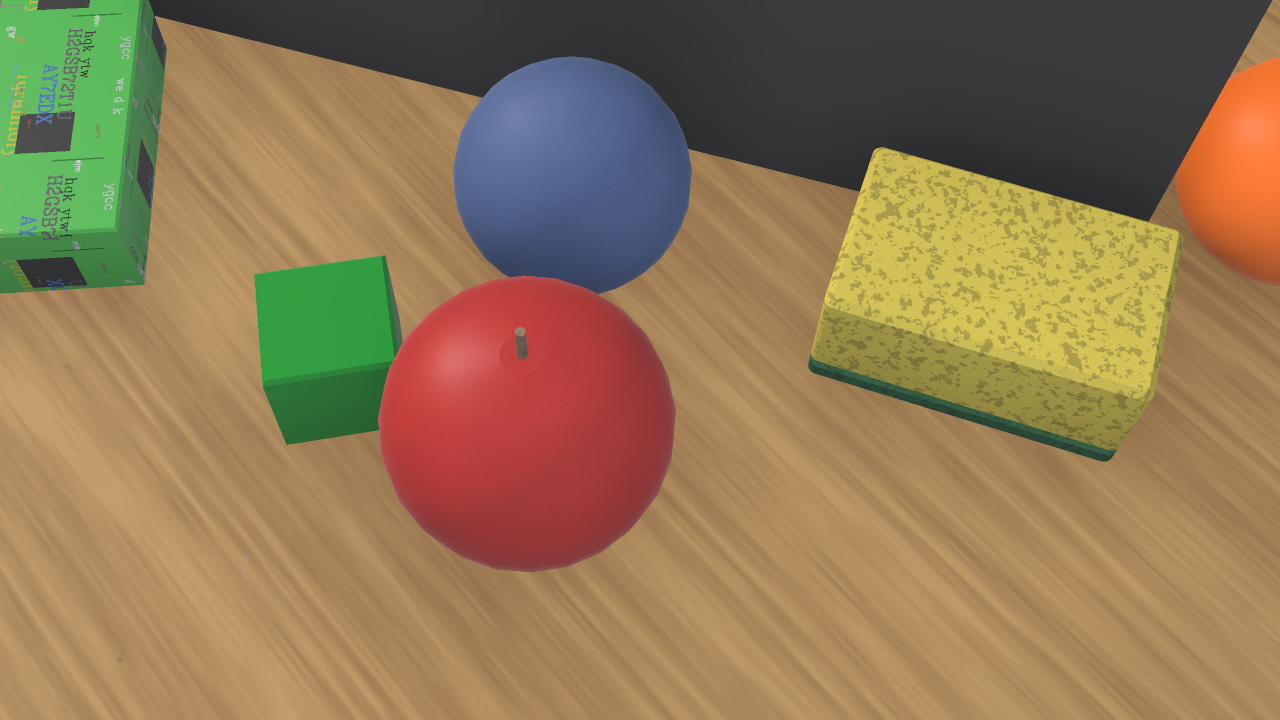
1. Can you tell how far the sponge at (999,304) is from the camera in mm? No need to be exact. Digits only.
386
2. Estimate depth: the ball at (572,174). Report lengths in mm. No need to be exact. Digits only.
376
3. If I'm looking through this camera, how far away is the cube at (327,346) in mm? No need to be exact. Digits only.
377
